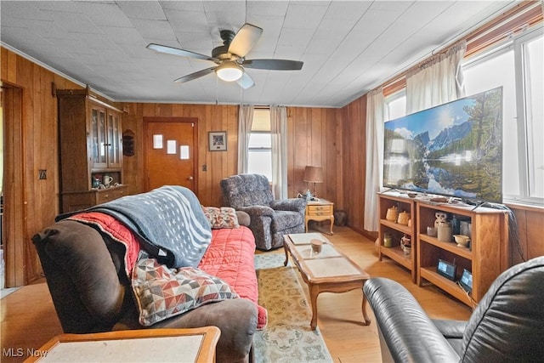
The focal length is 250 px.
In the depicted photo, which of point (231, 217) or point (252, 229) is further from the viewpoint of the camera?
point (252, 229)

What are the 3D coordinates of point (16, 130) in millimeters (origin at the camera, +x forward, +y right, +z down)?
(2568, -2623, -524)

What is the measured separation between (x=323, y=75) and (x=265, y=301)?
110 inches

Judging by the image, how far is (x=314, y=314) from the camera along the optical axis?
178cm

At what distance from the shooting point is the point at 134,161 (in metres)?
4.56

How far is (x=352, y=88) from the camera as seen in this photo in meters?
3.91

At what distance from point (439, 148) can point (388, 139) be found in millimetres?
820

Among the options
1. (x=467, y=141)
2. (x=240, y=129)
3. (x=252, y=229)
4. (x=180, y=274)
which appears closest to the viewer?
(x=180, y=274)

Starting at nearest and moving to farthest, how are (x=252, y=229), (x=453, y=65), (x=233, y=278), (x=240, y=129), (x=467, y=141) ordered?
(x=233, y=278), (x=467, y=141), (x=453, y=65), (x=252, y=229), (x=240, y=129)

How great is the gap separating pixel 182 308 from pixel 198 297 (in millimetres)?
81

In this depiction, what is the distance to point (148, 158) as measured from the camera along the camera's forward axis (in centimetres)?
459

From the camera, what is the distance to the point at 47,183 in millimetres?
2922

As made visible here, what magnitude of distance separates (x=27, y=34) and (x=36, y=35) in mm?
66

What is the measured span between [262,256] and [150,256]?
2.06 metres

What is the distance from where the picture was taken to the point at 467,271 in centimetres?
208

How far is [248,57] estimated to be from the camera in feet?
9.02

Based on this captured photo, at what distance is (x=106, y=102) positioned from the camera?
3.91 metres

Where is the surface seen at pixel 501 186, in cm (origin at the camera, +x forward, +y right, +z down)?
(176, 162, 4)

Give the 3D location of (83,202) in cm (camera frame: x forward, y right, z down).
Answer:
(316, -238, 27)

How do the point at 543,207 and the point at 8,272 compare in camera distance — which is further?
the point at 8,272

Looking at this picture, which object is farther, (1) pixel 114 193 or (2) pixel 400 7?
(1) pixel 114 193

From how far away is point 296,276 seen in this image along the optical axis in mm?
2666

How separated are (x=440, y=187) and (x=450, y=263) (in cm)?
71
